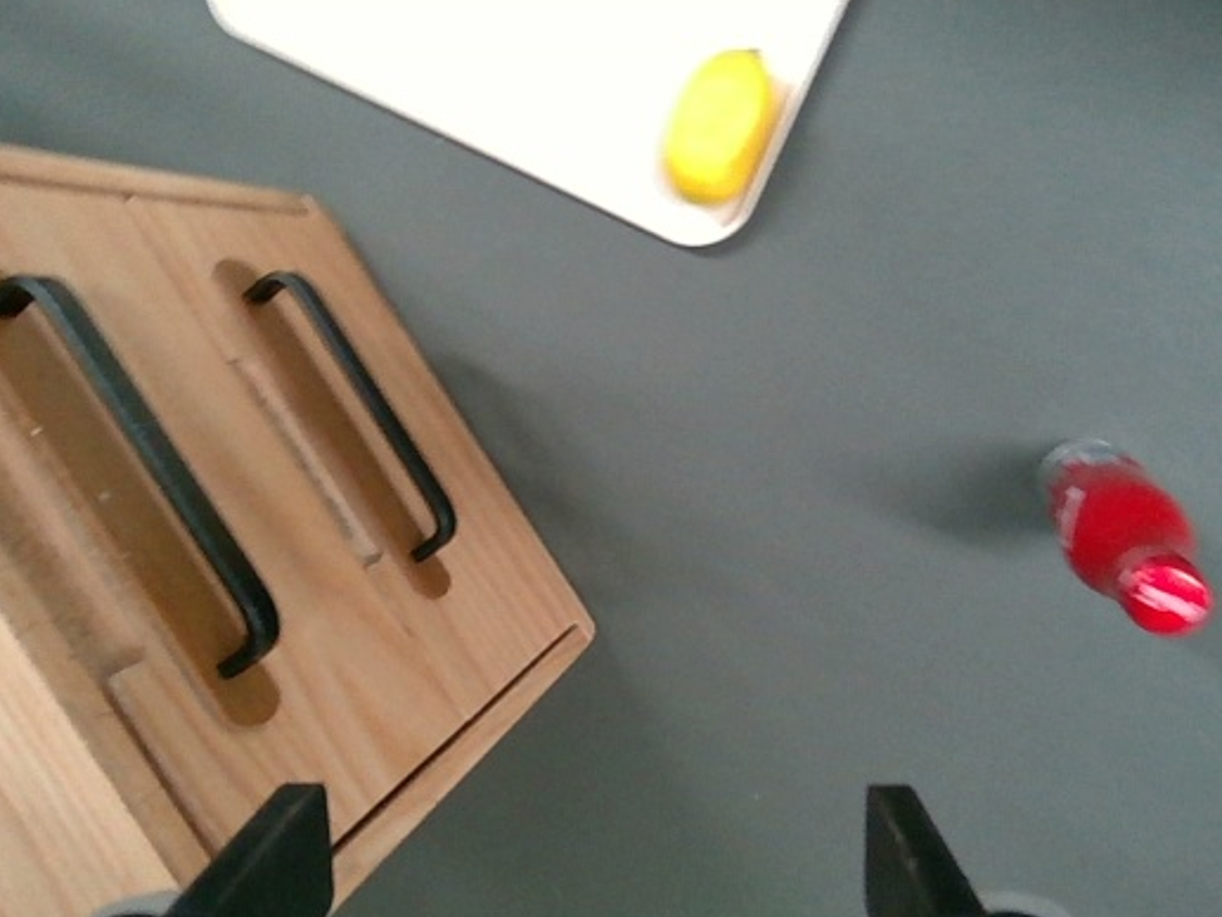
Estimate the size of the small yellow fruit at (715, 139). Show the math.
Physical size ~ 7.8 cm
Opposite edges: (696, 199), (745, 51)
Size in the image = sqrt((745 - 696)**2 + (199 - 51)**2) = 156 px
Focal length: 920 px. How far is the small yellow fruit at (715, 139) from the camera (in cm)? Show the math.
Depth = focal length * physical size / size in the image = 920 * 7.8 / 156 = 46.0 cm
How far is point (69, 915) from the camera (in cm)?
30.4
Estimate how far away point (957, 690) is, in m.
0.55
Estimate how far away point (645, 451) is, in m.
0.58
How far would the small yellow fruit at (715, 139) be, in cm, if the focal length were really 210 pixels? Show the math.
Depth = focal length * physical size / size in the image = 210 * 7.8 / 156 = 10.5 cm
